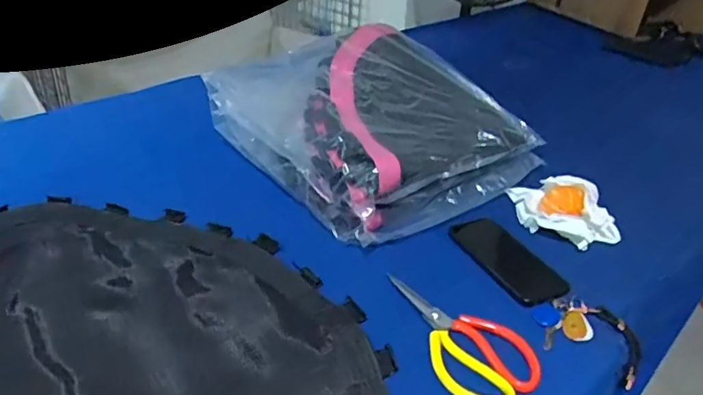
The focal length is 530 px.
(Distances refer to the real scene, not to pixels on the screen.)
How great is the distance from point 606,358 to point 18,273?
0.69m

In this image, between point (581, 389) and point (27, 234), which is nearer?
point (581, 389)

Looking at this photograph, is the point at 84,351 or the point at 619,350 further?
the point at 619,350

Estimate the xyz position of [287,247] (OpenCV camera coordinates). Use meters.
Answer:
(-0.088, 0.069, 0.728)

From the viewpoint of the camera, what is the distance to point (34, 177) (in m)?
0.72

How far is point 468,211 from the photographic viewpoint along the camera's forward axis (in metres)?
0.80

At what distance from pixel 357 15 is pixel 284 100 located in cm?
149.0

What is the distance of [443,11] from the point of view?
1.90 m

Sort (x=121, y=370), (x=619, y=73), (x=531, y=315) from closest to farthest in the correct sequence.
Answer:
(x=121, y=370), (x=531, y=315), (x=619, y=73)

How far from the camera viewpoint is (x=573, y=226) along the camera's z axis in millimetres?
721

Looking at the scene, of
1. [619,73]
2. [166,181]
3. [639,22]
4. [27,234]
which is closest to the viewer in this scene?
[27,234]

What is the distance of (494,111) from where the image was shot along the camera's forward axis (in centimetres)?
89.9

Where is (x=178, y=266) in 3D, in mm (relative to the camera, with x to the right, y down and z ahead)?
(-213, 85, 655)

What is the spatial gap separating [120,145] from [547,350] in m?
0.61

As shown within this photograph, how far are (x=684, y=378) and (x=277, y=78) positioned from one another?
150.9 centimetres

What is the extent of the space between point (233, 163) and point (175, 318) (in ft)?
1.01

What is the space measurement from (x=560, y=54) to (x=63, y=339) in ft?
4.15

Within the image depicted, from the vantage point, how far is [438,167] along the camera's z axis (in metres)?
0.74

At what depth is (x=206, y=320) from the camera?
0.59 m

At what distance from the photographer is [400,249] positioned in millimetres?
723

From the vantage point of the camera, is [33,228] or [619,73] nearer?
[33,228]

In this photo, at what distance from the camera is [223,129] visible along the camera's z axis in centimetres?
85.3

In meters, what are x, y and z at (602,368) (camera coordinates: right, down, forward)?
(0.285, 0.194, 0.605)
